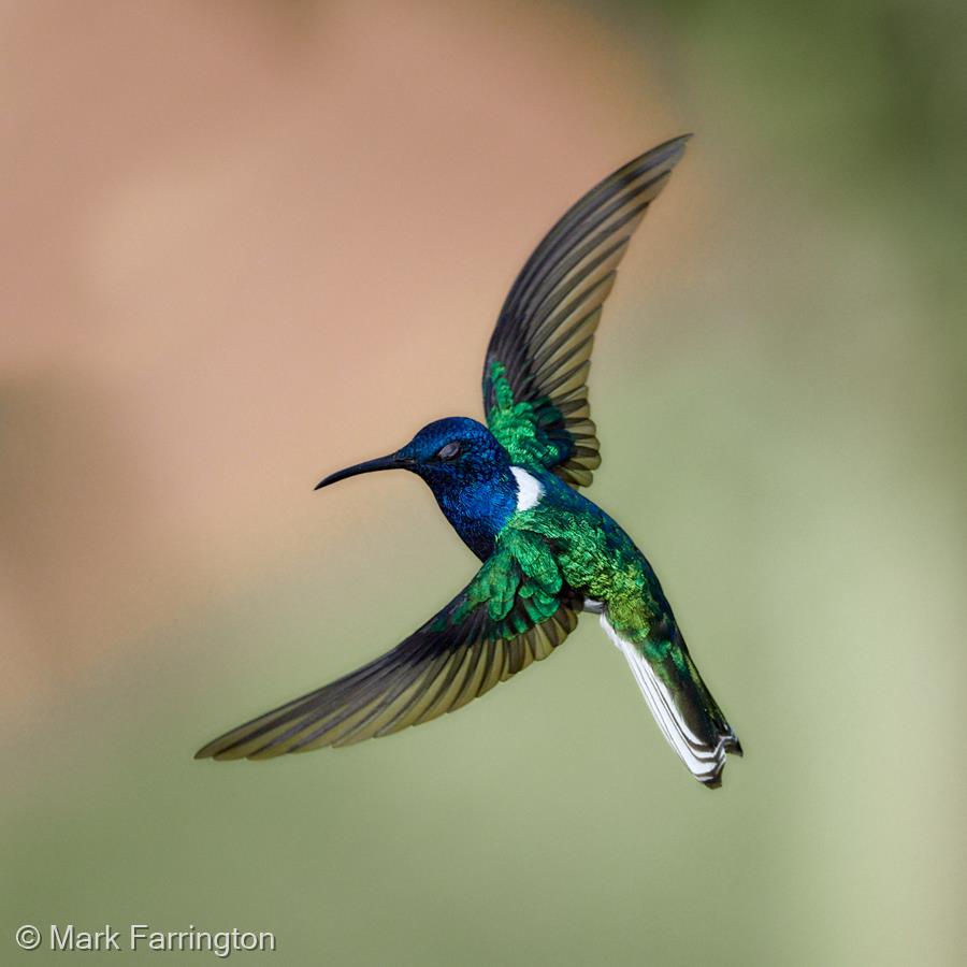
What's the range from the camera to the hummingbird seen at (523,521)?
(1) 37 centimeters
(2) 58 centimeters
1
